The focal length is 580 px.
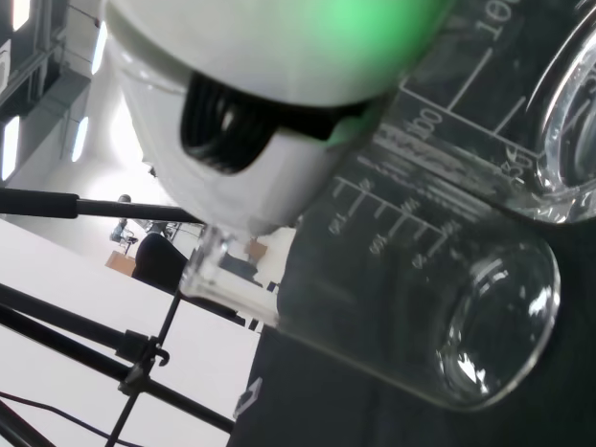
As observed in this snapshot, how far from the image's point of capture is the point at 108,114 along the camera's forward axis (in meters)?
6.924

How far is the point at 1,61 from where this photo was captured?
6.081 m

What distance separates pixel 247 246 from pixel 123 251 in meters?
5.324

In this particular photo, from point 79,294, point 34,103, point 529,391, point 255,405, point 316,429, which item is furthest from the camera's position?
point 34,103

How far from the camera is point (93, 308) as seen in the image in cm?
213.0

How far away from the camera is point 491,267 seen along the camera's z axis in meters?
0.203

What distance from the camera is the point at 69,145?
264.98 inches

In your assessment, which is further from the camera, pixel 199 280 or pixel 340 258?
pixel 340 258

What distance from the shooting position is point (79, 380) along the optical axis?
69.82 inches

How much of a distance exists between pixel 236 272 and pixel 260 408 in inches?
10.55

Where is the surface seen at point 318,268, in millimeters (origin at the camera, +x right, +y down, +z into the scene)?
(7, 15, 198)

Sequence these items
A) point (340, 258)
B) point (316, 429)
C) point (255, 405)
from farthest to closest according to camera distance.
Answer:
point (255, 405), point (316, 429), point (340, 258)

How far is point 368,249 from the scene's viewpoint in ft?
0.696

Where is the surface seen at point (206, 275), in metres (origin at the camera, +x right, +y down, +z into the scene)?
(-0.025, 0.014, 0.160)

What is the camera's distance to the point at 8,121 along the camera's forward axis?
643.3 centimetres

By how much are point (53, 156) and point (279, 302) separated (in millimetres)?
7003

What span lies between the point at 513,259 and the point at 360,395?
0.104m

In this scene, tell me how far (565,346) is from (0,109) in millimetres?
7172

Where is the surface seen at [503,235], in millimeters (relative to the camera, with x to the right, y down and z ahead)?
(69, 4, 196)

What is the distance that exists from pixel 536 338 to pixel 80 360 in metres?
0.721

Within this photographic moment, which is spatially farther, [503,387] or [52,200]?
[52,200]

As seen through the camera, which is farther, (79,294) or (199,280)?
(79,294)

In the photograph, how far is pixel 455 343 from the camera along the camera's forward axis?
204 mm
